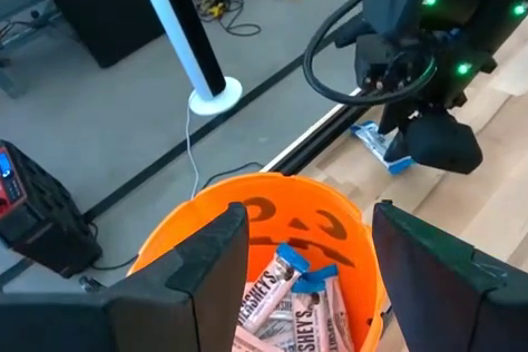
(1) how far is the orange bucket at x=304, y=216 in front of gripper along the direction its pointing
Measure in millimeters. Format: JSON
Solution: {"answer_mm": 177}
